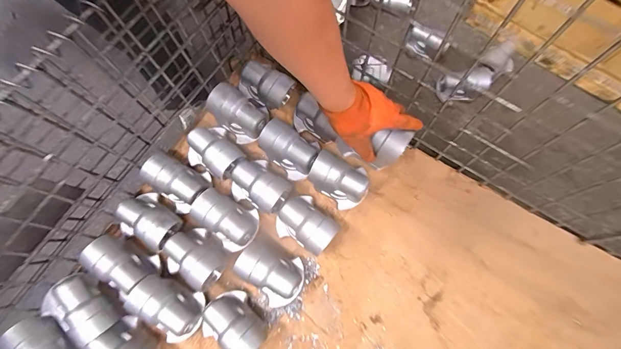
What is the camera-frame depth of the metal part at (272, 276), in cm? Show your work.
Opposite edges: (247, 246), (298, 295)
Real size parallel to the image plane ≈ 13.5 cm
Apparent size = sqrt((298 - 247)^2 + (295 - 246)^2) = 71 px
Focal length ≈ 340 px
Depth = focal length * real size / apparent size = 340 * 13.5 / 71 = 64.6 cm
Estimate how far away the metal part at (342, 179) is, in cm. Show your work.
Opposite edges: (311, 164), (362, 199)
Real size parallel to the image plane ≈ 12.4 cm
Apparent size = sqrt((362 - 311)^2 + (199 - 164)^2) = 62 px
Depth = focal length * real size / apparent size = 340 * 12.4 / 62 = 68.0 cm
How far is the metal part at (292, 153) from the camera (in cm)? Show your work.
Opposite edges: (262, 130), (310, 169)
Real size parallel to the image plane ≈ 12.9 cm
Apparent size = sqrt((310 - 262)^2 + (169 - 130)^2) = 62 px
Depth = focal length * real size / apparent size = 340 * 12.9 / 62 = 70.7 cm
